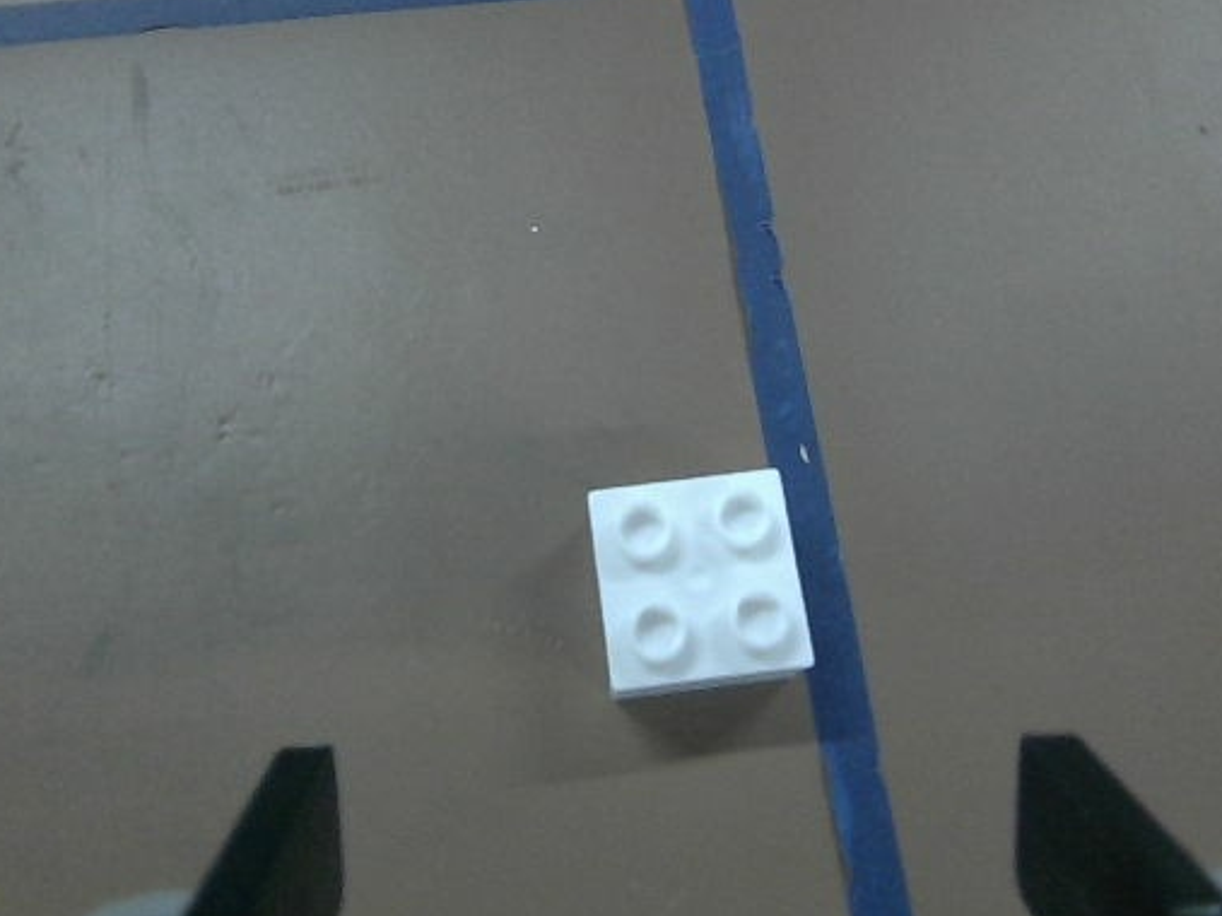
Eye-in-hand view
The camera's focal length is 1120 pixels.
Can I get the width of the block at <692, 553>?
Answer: around 3.1 cm
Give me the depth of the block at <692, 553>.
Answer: around 17.9 cm
